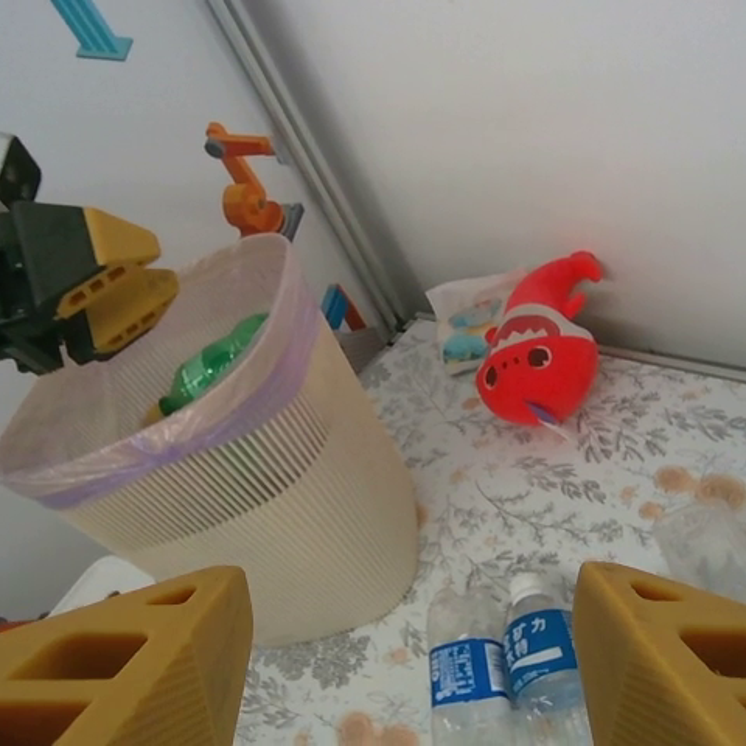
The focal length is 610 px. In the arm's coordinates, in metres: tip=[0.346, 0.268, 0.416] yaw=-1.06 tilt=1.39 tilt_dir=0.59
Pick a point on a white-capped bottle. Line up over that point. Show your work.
White-capped bottle: at (471, 706)
Where the gripper would land: below the picture
Offset right in the picture ≈ -0.103 m
Offset up in the picture ≈ 0.141 m
Picture right, in the arm's axes = (cos(yaw), sin(yaw)) = (cos(-1.06), sin(-1.06)) = (0.489, -0.872)
Picture up, in the arm's axes = (-sin(yaw), cos(yaw)) = (0.872, 0.489)
Move = offset right × picture right + offset up × picture up = -0.103 × (0.489, -0.872) + 0.141 × (0.872, 0.489) = (0.073, 0.159) m
Target = tip + move = (0.346, 0.268) + (0.073, 0.159) = (0.419, 0.427) m
Length of the move = √(0.073² + 0.159²) = 0.175 m
Already lined up (within 0.02 m)? 0.175 ≥ 0.02, so no
